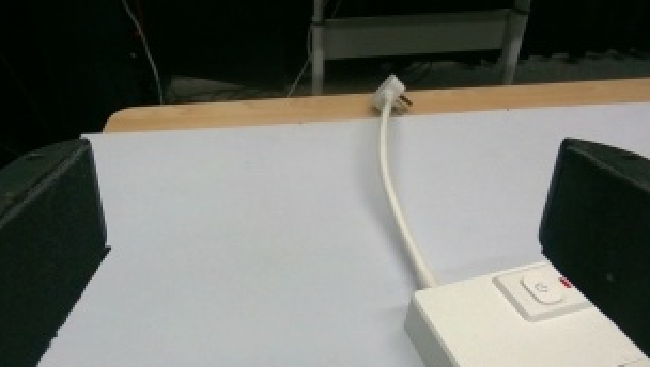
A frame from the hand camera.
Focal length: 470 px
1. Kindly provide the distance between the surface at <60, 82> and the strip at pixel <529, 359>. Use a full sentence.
The vector from the surface at <60, 82> to the strip at pixel <529, 359> has a length of 147.0 centimetres.
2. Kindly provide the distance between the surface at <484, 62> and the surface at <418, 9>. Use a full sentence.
The vector from the surface at <484, 62> to the surface at <418, 9> has a length of 38.6 centimetres.
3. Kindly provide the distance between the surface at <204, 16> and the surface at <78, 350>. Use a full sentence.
The vector from the surface at <204, 16> to the surface at <78, 350> has a length of 195.4 centimetres.
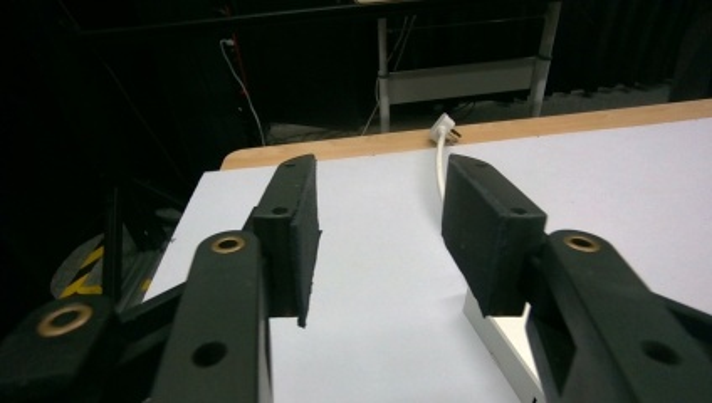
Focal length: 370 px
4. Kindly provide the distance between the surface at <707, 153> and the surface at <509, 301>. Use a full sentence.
The vector from the surface at <707, 153> to the surface at <509, 301> has a length of 46.3 centimetres.
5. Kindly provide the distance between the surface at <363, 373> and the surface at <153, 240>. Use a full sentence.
The vector from the surface at <363, 373> to the surface at <153, 240> has a length of 137.4 centimetres.
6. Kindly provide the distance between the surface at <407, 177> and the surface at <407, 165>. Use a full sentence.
The vector from the surface at <407, 177> to the surface at <407, 165> has a length of 2.6 centimetres.
